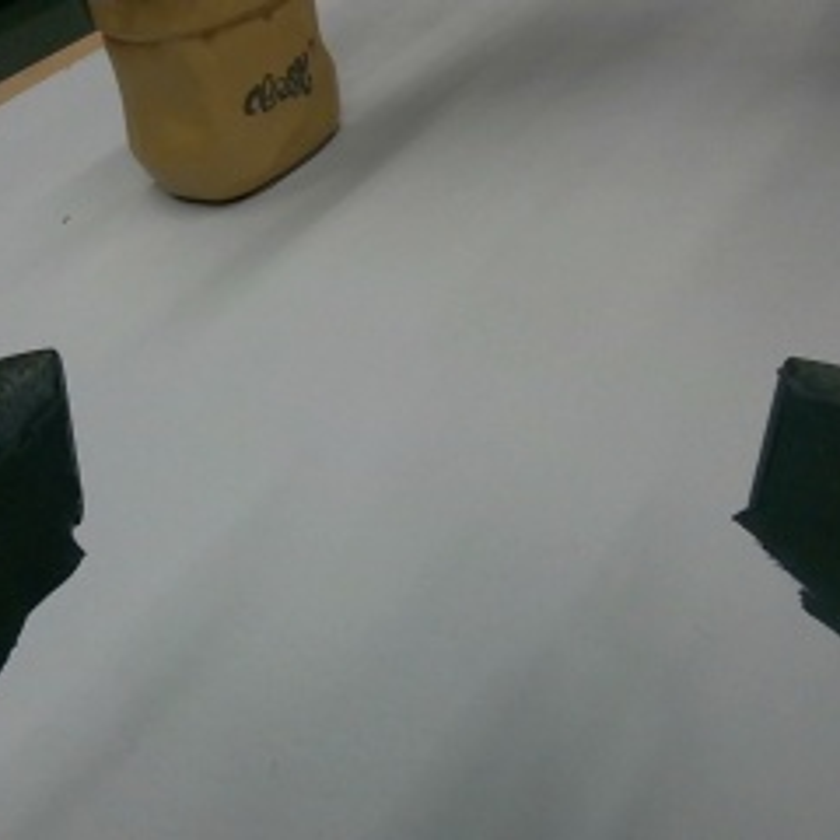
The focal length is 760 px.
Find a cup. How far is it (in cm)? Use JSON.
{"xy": [222, 96], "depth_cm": 25.7}
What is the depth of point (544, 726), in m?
0.133
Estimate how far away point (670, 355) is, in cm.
19.0
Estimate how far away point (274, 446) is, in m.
0.194
